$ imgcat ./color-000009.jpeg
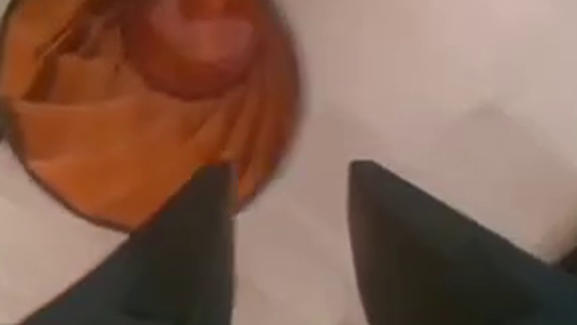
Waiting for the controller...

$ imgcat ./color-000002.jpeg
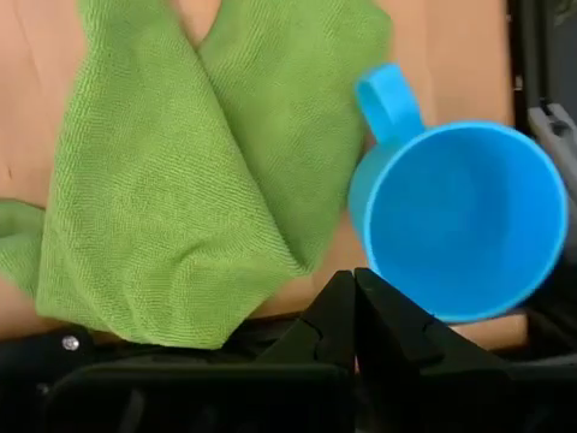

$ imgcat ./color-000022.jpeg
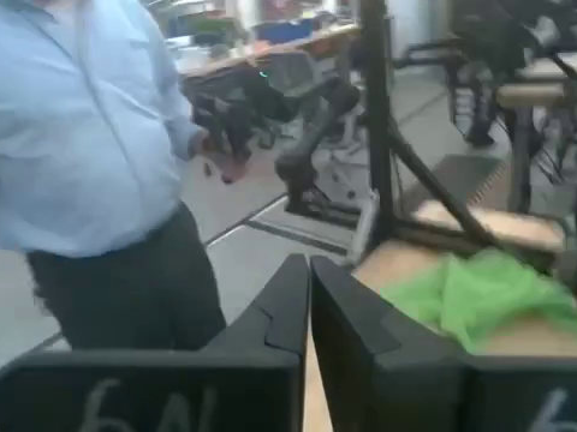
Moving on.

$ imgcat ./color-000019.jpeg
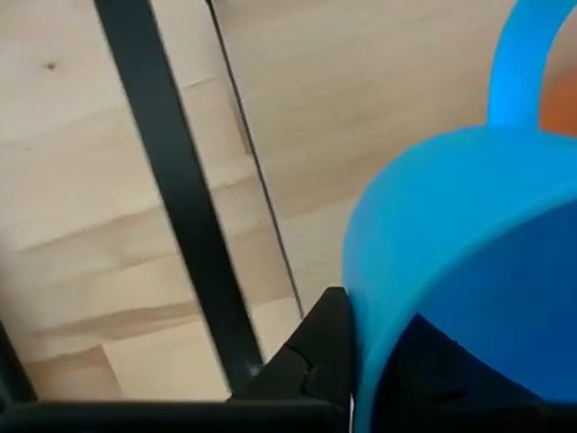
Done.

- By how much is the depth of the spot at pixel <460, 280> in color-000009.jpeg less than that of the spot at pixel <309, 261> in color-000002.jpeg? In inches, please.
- 6.8 inches
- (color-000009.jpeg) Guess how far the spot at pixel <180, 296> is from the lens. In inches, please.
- 2.4 inches
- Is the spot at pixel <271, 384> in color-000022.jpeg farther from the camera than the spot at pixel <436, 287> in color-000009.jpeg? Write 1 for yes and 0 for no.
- 0
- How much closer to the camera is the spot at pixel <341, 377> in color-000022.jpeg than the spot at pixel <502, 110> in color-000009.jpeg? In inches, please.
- 8.5 inches
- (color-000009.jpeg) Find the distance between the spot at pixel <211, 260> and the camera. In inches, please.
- 3.0 inches
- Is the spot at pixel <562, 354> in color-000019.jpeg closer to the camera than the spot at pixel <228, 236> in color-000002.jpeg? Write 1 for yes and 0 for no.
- 1
